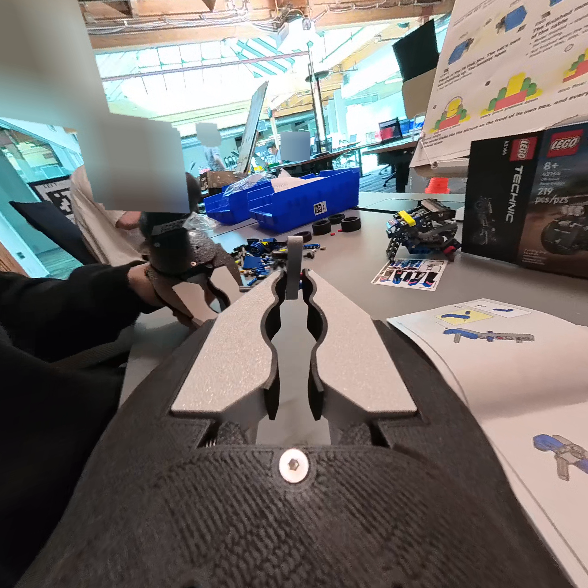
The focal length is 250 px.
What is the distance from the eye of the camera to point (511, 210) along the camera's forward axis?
275 millimetres

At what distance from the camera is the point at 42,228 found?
951 millimetres

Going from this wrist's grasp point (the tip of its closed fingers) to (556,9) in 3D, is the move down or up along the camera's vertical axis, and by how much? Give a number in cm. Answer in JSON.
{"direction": "up", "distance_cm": 33.7}

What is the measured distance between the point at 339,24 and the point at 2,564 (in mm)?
7290

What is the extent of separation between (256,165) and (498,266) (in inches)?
185.63

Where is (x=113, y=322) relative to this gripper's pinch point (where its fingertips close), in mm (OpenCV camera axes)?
(-241, 52, 177)

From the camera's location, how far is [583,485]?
11.9 centimetres

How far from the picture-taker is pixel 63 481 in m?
0.184

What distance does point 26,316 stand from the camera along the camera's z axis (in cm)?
28.7

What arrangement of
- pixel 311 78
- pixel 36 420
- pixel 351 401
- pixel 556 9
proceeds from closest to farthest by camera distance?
pixel 351 401 → pixel 36 420 → pixel 556 9 → pixel 311 78

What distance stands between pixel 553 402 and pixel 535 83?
0.406 m

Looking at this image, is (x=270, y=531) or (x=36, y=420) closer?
(x=270, y=531)

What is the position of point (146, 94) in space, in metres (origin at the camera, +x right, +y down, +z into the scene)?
(-2.990, -4.044, 4.992)

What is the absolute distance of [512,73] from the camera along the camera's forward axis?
1.118 ft

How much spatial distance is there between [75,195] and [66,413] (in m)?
1.263

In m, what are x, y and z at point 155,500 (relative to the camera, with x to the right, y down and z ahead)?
(-0.025, 0.037, 0.045)

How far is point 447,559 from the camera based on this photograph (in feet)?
0.128

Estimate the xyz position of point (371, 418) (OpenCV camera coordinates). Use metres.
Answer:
(0.020, 0.032, 0.063)

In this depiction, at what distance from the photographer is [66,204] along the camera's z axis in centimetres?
156.5

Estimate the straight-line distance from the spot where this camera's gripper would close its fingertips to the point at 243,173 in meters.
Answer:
1.377

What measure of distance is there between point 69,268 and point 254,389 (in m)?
4.988

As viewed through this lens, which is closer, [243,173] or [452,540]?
[452,540]

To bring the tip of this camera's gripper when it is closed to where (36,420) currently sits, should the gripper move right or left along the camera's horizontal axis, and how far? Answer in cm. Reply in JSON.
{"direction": "left", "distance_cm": 20.8}

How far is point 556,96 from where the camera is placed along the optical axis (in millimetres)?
298

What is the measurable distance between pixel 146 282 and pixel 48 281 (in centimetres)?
13.3

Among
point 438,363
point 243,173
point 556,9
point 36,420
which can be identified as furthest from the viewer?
point 243,173

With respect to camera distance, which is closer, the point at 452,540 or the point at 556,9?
the point at 452,540
